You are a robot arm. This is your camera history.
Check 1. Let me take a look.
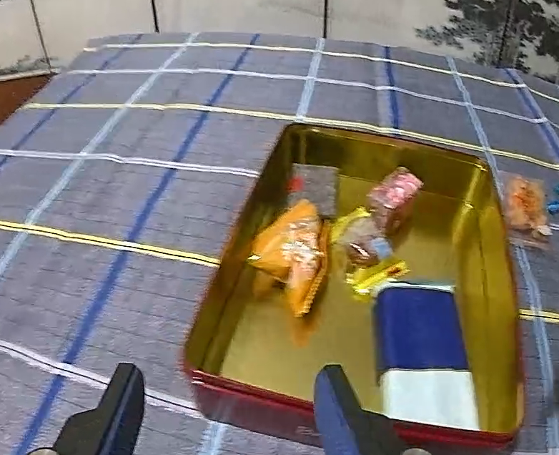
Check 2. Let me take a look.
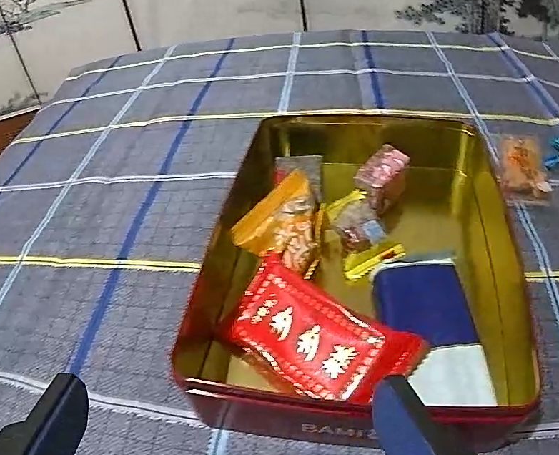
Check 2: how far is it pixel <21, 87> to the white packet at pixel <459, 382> Looks like 1661 millimetres.
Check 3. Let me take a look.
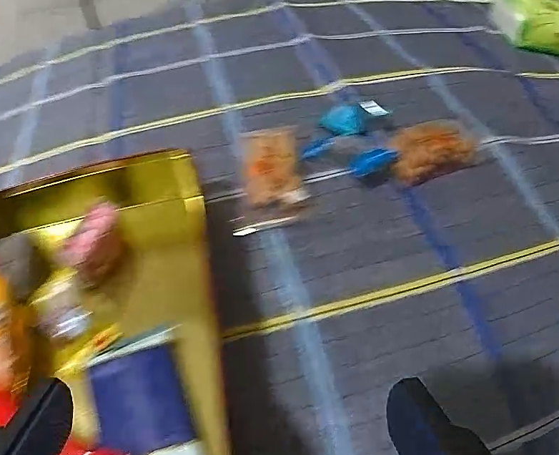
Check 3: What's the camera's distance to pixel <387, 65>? Roughly 431 millimetres from the viewpoint.
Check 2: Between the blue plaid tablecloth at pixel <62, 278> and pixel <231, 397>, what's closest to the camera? That would be pixel <231, 397>.
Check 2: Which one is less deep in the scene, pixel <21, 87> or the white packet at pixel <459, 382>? The white packet at pixel <459, 382> is the nearer one.
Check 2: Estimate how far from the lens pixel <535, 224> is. I'd estimate 301 millimetres.
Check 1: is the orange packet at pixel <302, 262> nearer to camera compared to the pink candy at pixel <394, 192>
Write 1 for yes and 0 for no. 1
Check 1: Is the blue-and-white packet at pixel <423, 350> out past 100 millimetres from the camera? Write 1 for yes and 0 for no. 1
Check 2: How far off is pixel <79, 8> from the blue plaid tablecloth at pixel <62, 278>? Just about 1171 millimetres.
